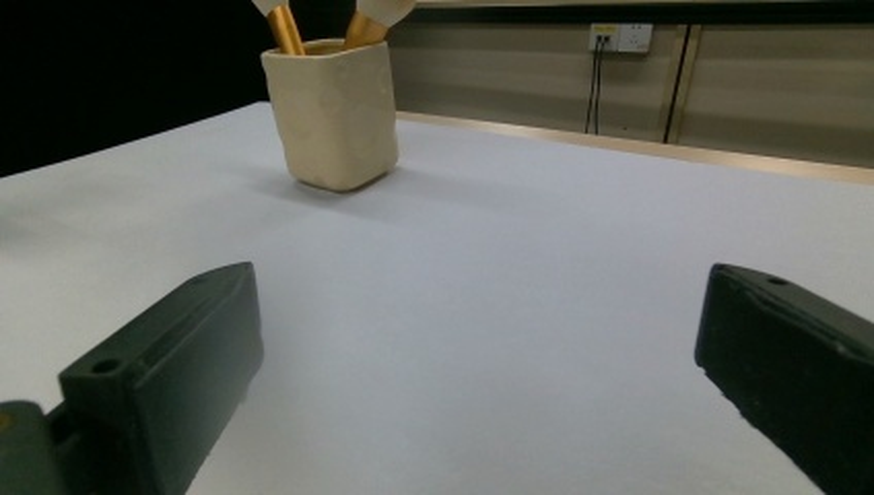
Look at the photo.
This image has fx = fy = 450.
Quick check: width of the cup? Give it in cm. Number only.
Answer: 9.5
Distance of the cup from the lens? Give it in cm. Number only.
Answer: 33.3
